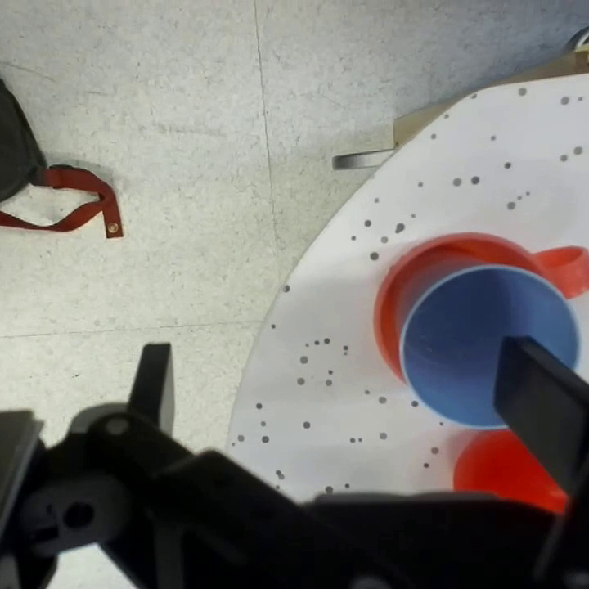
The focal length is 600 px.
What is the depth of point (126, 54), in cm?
78.2
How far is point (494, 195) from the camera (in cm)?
22.4
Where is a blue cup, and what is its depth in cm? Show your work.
Location: (484, 303)
Endpoints: (416, 392), (547, 282)
Apparent span = √((547 - 416)² + (392 - 282)²) = 171 px
Physical span ≈ 4.6 cm
Distance = focal length · physical span / apparent span = 600 · 4.6 / 171 = 16.1 cm
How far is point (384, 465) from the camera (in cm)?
25.5
